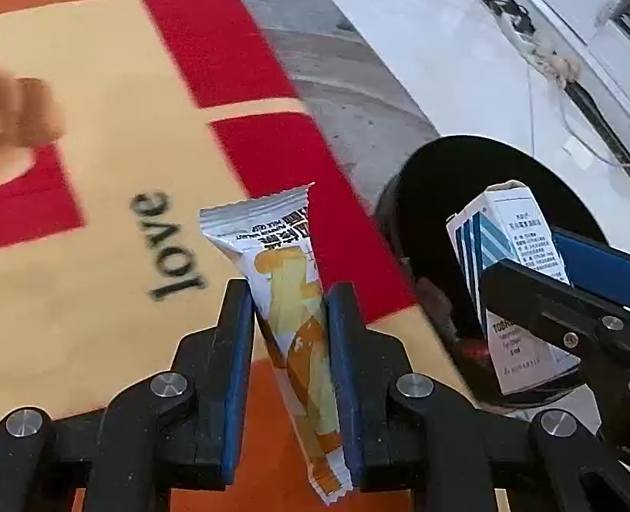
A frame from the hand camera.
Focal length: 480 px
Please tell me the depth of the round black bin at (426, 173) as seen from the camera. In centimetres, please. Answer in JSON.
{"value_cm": 31.1}

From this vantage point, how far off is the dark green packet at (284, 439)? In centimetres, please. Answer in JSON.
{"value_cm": null}

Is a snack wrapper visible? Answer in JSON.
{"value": true}

